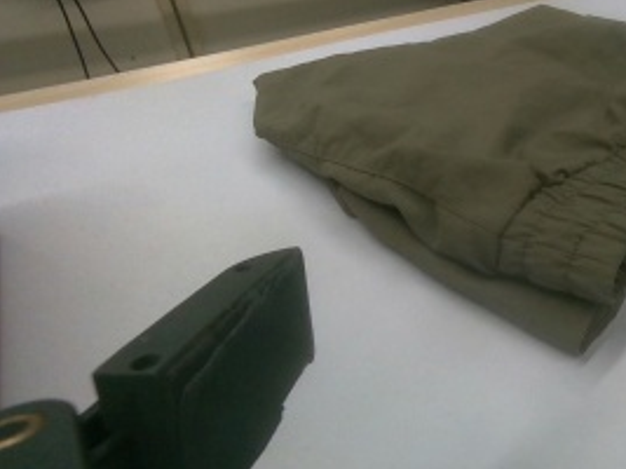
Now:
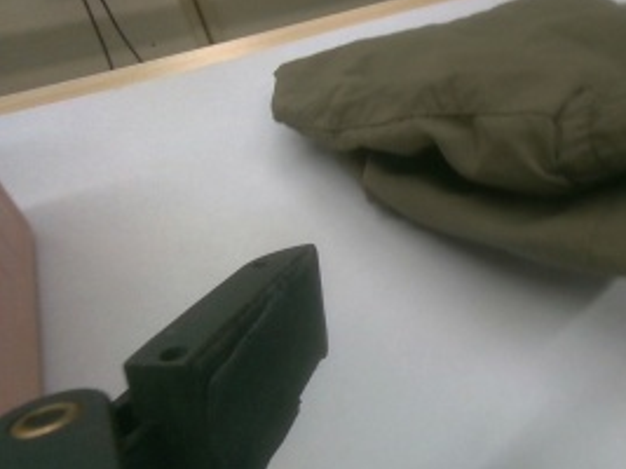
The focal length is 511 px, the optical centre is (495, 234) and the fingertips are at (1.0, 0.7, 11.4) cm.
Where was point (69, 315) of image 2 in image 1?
[33, 317]
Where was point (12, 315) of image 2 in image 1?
out of view
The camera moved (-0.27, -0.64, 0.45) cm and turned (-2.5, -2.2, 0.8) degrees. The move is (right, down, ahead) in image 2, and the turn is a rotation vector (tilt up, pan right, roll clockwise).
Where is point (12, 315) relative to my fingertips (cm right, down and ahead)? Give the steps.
Match in image 1: out of view, so can't triangulate
Estimated depth ≈ 16.7 cm
Right of the camera = (x - centre x) * depth / focal length = (12 - 495) * 16.7 / 511 = -15.8 cm
Down from the camera = (y - centre y) * depth / focal length = (315 - 234) * 16.7 / 511 = 2.6 cm
From the fingertips = (right, down, depth) - fingertips = (-15.8, 2.6, 16.7) - (1.0, 0.7, 11.4) = (-16.8, 1.9, 5.3) cm
Between the fingers? no
